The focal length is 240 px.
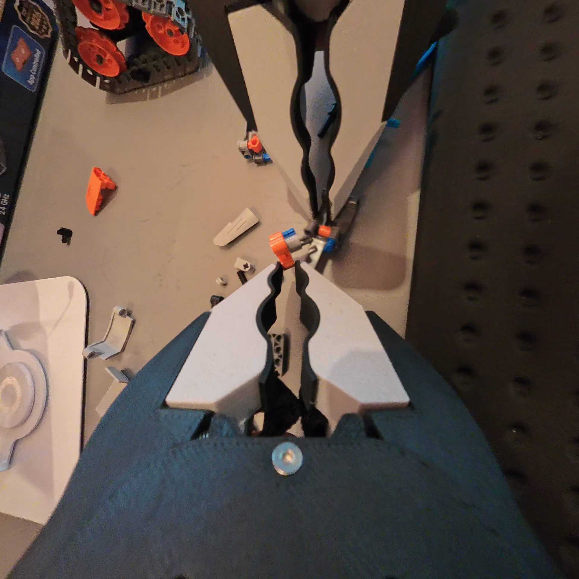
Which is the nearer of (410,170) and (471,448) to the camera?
(471,448)

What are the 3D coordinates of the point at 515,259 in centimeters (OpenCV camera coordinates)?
(11.5, -1.5, 12.4)

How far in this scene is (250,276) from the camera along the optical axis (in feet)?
0.621

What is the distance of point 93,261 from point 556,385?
35.0 centimetres

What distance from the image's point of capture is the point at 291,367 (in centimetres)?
17.3

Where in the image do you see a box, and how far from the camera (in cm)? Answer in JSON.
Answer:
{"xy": [22, 78], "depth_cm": 26.8}

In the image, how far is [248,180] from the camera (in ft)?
0.647

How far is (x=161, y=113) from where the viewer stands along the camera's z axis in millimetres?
231

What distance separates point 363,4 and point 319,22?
0.042 m

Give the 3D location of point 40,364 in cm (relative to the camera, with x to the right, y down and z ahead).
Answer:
(-24.4, 7.4, 23.9)

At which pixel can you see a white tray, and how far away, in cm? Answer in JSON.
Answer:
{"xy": [47, 313], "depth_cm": 24.6}

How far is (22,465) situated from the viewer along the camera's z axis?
0.235m

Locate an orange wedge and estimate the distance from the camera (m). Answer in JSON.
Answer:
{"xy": [98, 189], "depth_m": 0.227}

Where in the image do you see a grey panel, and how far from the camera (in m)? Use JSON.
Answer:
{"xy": [236, 227], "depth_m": 0.188}

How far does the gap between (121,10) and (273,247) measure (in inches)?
9.32

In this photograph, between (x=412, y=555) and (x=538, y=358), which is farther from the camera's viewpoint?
(x=538, y=358)

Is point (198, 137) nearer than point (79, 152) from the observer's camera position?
Yes

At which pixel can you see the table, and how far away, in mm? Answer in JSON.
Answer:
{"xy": [162, 175], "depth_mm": 224}

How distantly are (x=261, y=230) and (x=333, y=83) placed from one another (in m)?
0.104

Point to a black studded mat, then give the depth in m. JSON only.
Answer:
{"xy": [501, 282], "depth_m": 0.125}

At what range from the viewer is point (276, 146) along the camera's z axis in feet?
0.412

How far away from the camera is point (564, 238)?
0.119m

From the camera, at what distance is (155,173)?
0.743 feet
